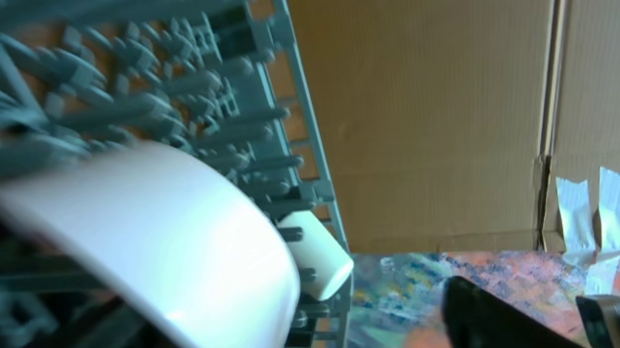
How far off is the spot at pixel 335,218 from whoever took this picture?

40.7 centimeters

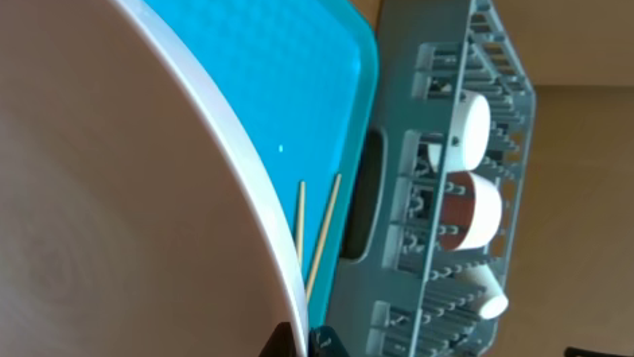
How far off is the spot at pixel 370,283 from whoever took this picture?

48.3 centimeters

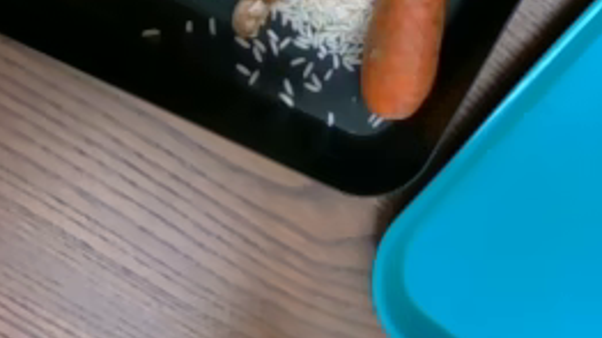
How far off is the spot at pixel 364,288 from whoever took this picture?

34.3 centimeters

